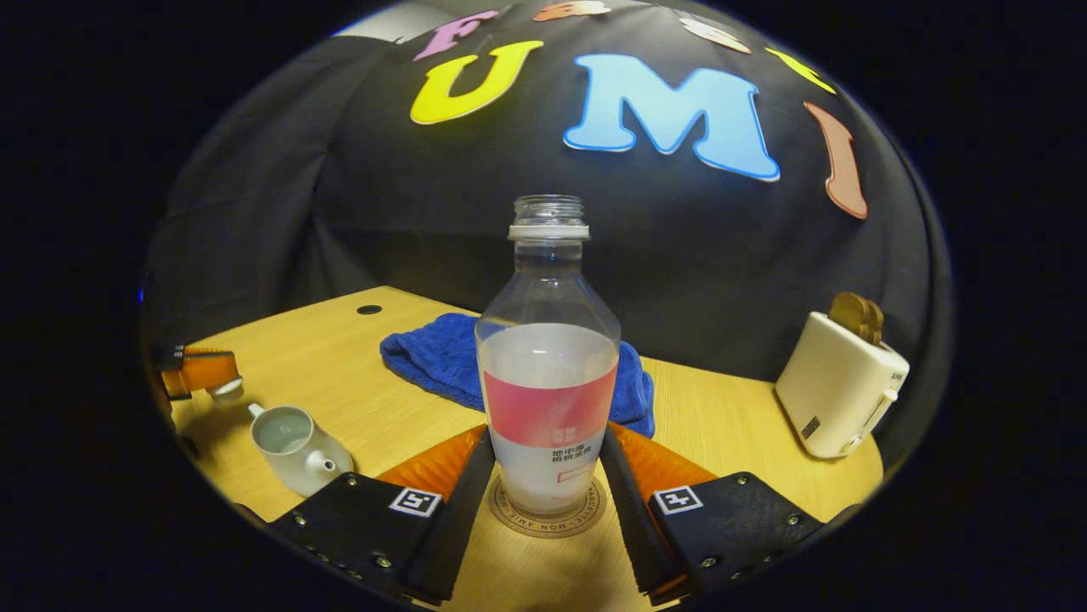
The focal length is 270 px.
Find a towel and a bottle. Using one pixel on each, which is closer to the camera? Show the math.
Towel: at (428, 354), depth ≈ 30.7 cm
Bottle: at (545, 325), depth ≈ 8.9 cm
Comparison: 8.9 < 30.7
Closer to the camera: bottle
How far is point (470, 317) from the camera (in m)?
0.446
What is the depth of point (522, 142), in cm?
40.3
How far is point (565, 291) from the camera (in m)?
0.094
